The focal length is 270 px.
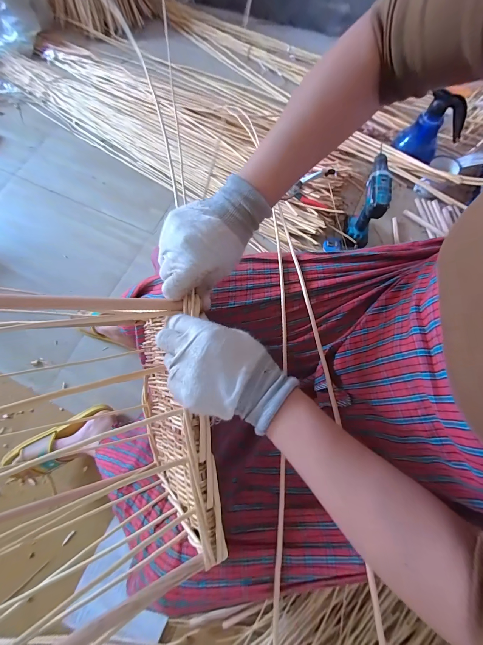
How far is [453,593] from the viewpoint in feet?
0.597

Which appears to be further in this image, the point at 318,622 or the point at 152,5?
the point at 152,5

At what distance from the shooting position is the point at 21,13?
103.9 centimetres

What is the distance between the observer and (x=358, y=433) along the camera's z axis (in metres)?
0.372

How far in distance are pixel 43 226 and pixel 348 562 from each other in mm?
1160

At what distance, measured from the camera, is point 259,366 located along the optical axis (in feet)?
0.855

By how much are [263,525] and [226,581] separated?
0.074 meters

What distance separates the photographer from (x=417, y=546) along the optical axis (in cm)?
19.7

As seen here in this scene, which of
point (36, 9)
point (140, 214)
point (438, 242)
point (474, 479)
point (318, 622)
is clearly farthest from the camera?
point (36, 9)

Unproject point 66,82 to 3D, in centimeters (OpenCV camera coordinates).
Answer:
(-66.9, -91.6, 102.5)

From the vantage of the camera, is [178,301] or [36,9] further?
[36,9]

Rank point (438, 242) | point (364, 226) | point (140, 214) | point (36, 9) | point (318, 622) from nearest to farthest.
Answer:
point (438, 242) → point (318, 622) → point (364, 226) → point (140, 214) → point (36, 9)

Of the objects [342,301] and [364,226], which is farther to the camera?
[364,226]

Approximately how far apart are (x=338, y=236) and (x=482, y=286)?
2.487 feet

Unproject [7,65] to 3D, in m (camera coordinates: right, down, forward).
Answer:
(-0.915, -1.004, 1.047)

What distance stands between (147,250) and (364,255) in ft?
2.267

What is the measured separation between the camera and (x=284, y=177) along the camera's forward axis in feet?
1.015

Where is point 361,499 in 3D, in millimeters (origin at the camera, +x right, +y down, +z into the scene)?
(98, 144, 219)

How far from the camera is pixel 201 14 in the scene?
3.666 feet

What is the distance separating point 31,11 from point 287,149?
1560mm

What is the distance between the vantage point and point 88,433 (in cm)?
63.9

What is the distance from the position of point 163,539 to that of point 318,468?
0.290 m

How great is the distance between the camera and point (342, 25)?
1106mm
